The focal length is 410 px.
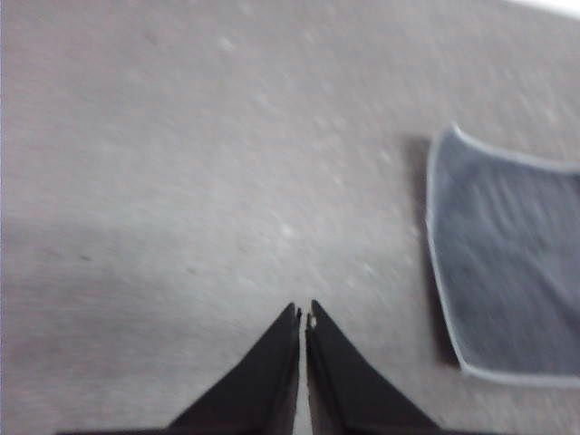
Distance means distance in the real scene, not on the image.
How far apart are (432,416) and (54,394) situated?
0.256 metres

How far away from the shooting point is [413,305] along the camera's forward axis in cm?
34.7

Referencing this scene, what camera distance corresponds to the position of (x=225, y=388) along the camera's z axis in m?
0.081

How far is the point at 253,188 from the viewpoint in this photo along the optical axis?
367 mm

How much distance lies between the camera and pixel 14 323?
0.267 metres

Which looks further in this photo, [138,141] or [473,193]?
[473,193]

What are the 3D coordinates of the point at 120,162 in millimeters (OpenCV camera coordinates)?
(-152, -45, 346)

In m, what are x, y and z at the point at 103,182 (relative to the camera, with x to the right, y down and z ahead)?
(-0.159, -0.028, 0.333)

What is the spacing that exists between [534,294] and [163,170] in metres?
0.352

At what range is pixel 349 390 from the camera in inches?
3.18

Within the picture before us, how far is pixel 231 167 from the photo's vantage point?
37.2cm

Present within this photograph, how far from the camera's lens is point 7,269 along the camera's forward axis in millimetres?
282

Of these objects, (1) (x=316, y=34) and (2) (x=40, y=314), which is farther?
(1) (x=316, y=34)

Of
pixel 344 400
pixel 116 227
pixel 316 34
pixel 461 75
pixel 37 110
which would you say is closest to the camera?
pixel 344 400

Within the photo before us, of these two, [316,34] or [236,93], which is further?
[316,34]

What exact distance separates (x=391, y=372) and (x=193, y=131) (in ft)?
0.878

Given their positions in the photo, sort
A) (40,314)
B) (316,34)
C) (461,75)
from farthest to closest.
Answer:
(461,75), (316,34), (40,314)

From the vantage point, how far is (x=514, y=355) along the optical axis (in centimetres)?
34.4

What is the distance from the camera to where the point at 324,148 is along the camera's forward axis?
41.3 centimetres

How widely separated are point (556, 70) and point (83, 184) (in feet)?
2.103

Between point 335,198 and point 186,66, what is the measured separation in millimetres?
205

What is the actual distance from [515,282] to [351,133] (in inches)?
8.41

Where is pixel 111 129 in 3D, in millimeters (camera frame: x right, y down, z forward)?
(-165, -76, 360)
